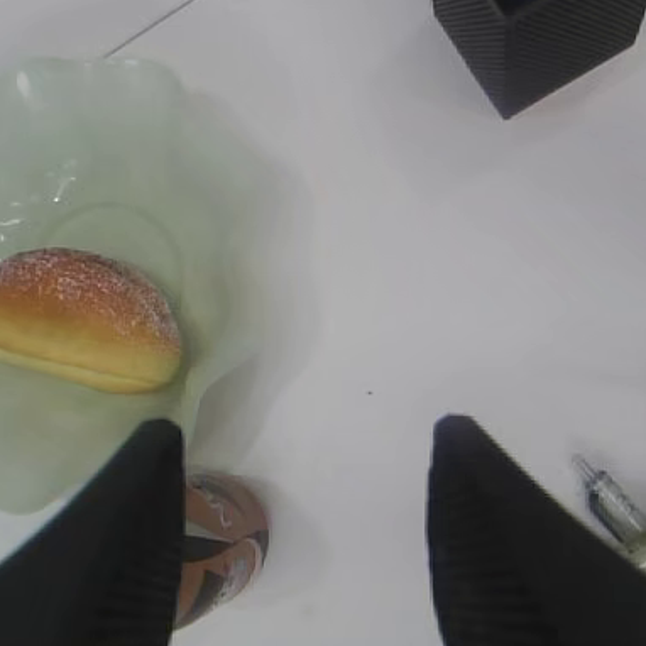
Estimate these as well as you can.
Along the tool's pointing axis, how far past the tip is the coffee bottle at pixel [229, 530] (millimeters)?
177 millimeters

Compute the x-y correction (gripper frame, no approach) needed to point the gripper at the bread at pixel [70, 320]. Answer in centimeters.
Left by 10.3 centimeters; down by 8.9 centimeters

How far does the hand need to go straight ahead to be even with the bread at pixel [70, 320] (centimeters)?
24.0 centimeters

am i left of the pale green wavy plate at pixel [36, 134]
No

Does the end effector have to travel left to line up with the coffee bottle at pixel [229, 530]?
Yes

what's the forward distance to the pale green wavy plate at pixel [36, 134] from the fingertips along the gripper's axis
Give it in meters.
0.330 meters

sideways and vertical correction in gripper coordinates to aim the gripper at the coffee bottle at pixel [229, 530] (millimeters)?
Left by 28 millimeters; down by 153 millimeters

